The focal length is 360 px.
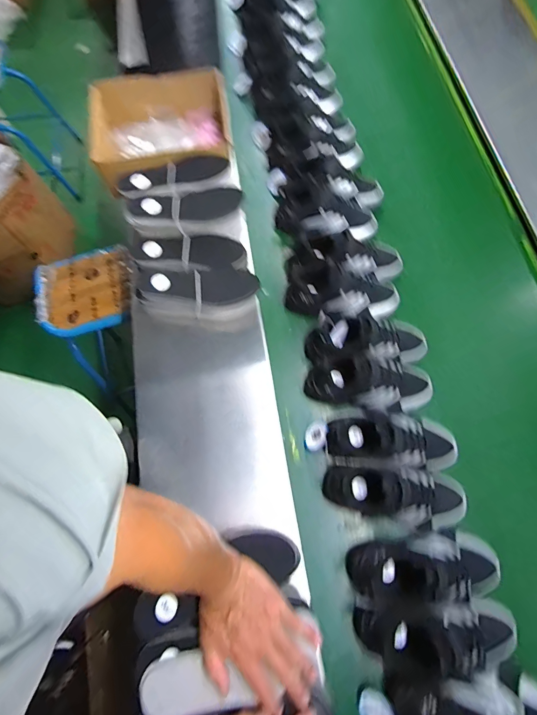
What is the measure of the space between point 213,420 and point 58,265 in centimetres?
61.0

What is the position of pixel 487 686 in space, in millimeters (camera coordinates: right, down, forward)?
(272, 408, 452)

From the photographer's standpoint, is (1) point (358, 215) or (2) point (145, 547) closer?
(2) point (145, 547)

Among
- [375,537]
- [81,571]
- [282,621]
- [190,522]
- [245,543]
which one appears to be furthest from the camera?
[375,537]

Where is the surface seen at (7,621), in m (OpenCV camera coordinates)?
(-0.116, 0.118, 0.164)

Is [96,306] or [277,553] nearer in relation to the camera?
[277,553]

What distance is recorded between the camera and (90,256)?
89.2cm

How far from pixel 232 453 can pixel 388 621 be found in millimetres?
309

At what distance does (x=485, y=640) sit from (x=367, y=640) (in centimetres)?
15.6

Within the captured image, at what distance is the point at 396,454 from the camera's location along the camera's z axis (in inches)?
21.19

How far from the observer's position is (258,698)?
1.403ft

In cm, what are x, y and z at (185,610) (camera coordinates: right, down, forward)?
(-10.9, 33.2, 48.0)

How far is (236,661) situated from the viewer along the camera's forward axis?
432mm

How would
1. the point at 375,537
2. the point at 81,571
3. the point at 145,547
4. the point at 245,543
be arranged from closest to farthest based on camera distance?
1. the point at 81,571
2. the point at 145,547
3. the point at 245,543
4. the point at 375,537

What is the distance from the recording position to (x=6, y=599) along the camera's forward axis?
6.27 inches

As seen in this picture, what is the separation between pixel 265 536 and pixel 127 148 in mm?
770

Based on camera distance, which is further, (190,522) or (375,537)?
(375,537)

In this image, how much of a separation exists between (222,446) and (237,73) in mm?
905

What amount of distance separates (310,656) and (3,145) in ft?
5.070

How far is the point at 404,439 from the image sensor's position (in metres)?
0.537

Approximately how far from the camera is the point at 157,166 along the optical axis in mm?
672

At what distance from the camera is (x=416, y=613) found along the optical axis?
1.608ft

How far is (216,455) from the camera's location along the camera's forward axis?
600 millimetres
